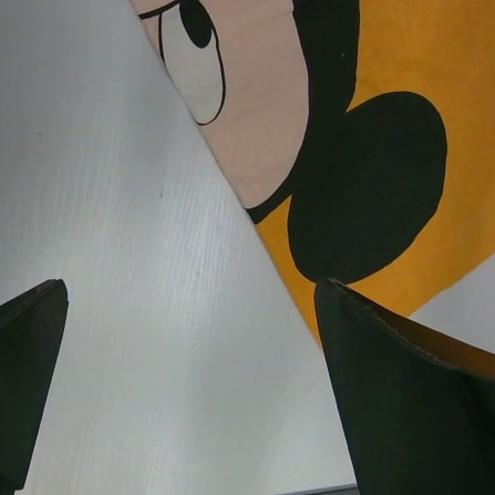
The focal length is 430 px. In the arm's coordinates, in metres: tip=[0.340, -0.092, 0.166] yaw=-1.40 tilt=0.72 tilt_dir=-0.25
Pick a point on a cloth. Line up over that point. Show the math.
Cloth: at (424, 45)
Spot straight below the gripper: (117, 216)
Error right in the picture: about 0.237 m
Error up in the picture: about 0.115 m
Picture right, in the arm's axes = (cos(yaw), sin(yaw)) = (cos(-1.40), sin(-1.40)) = (0.170, -0.985)
Picture up, in the arm's axes = (-sin(yaw), cos(yaw)) = (0.985, 0.170)
Move = error right * picture right + error up * picture up = 0.237 * (0.170, -0.985) + 0.115 * (0.985, 0.170) = (0.154, -0.214) m
Goal = tip + move = (0.340, -0.092) + (0.154, -0.214) = (0.494, -0.306) m
Length of the move = sqrt(0.154^2 + (-0.214)^2) = 0.264 m
Lined up to begin with (within 0.02 m)? 0.264 >= 0.02, so no
